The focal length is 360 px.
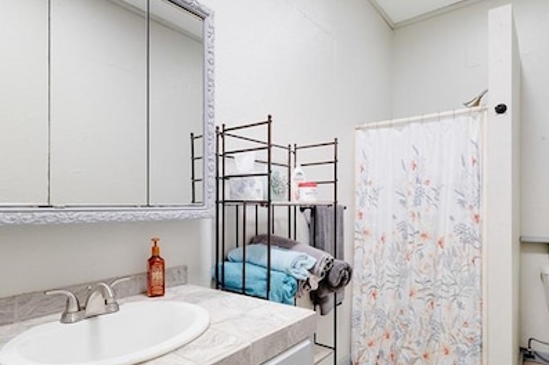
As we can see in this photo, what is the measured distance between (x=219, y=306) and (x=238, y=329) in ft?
0.69

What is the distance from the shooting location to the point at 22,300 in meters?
0.93

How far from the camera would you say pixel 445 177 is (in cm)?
225

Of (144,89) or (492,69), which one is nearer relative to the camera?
(144,89)

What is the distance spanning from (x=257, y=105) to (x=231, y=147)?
0.94 feet

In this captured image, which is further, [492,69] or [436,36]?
[436,36]

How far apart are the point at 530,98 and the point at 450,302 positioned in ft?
5.46

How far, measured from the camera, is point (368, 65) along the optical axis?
9.48 feet

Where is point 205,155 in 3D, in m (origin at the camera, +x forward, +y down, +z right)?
(1.42, -0.10, -0.28)

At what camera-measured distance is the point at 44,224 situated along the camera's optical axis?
0.98m

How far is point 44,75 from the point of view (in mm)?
1001

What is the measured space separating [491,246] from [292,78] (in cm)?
146

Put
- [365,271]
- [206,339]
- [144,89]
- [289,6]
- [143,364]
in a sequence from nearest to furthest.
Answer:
[143,364] < [206,339] < [144,89] < [289,6] < [365,271]

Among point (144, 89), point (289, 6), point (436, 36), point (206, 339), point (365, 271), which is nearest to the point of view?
point (206, 339)

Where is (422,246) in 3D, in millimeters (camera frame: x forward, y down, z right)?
(2277, 407, 916)

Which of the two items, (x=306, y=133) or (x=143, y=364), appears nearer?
(x=143, y=364)

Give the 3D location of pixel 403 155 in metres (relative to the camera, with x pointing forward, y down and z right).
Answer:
(2.38, -0.17, 0.82)

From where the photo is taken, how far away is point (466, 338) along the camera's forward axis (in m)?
2.10

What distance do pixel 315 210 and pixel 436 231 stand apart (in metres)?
0.87

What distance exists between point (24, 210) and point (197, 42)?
89 cm

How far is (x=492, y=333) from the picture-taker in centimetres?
204

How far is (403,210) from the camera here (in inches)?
92.6

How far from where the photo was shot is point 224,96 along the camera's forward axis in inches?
62.8
